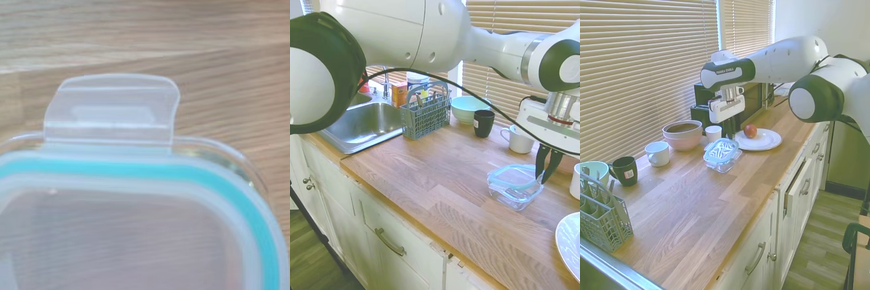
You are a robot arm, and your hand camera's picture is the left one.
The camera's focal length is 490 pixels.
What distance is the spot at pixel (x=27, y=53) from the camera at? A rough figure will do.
The image puts the spot at pixel (x=27, y=53) at a depth of 252 mm.

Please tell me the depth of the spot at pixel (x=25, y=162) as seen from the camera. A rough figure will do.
The estimated depth of the spot at pixel (x=25, y=162) from the camera is 250 mm.

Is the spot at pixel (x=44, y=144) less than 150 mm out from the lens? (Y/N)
N

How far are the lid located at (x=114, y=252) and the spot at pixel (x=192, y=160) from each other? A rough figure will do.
The vector from the lid located at (x=114, y=252) to the spot at pixel (x=192, y=160) has a length of 59 mm.

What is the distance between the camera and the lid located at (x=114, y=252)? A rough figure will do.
The distance from the camera to the lid located at (x=114, y=252) is 243 mm.

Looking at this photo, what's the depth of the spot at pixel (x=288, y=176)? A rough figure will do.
The spot at pixel (x=288, y=176) sits 237 mm from the camera.

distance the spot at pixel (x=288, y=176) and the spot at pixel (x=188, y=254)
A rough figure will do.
The spot at pixel (x=288, y=176) and the spot at pixel (x=188, y=254) sit about 62 mm from each other.

